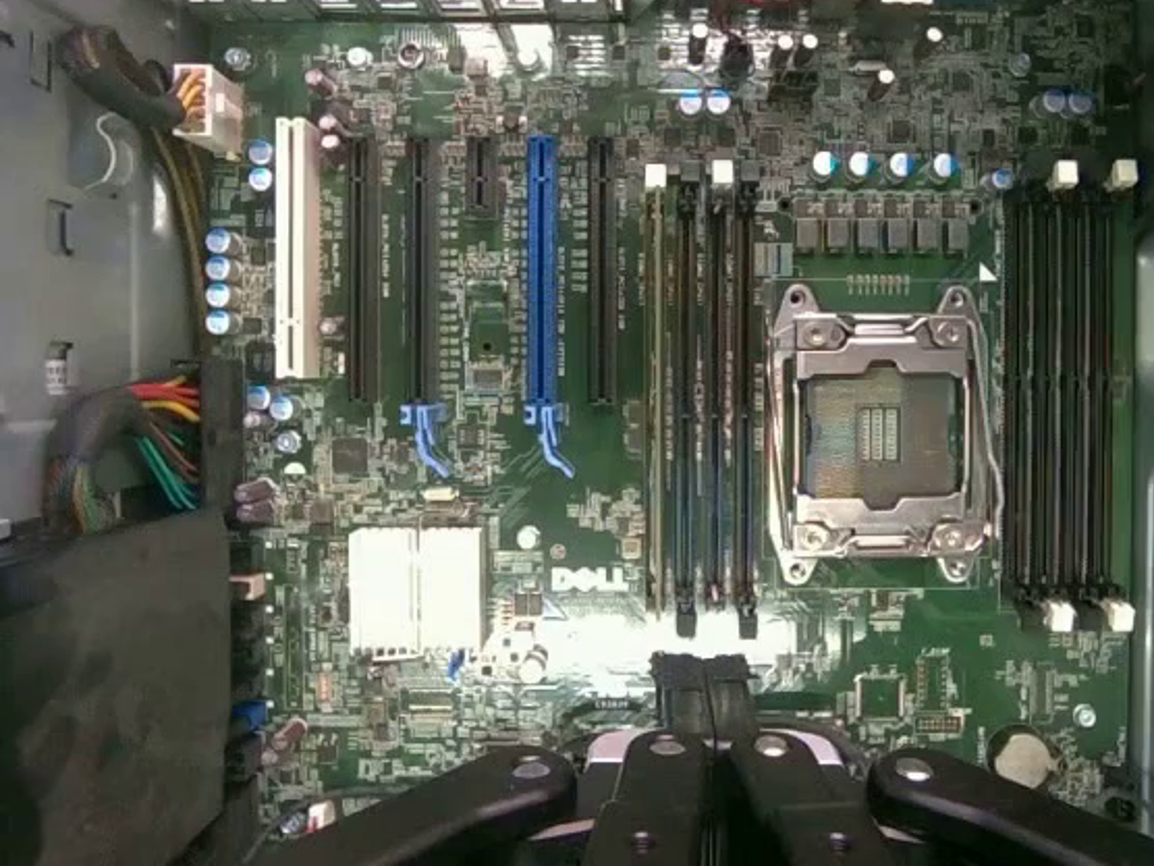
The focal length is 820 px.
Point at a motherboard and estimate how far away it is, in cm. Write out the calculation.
Location: (694, 331)
Edges: (250, 392), (1130, 390)
Apparent size = sqrt((1130 - 250)^2 + (392 - 390)^2) = 880 px
Physical size: about 30.5 cm
Depth = focal length * physical size / apparent size = 820 * 30.5 / 880 = 28.4 cm
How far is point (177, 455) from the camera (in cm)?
25.1
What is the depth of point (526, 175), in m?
0.283
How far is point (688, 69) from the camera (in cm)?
28.4
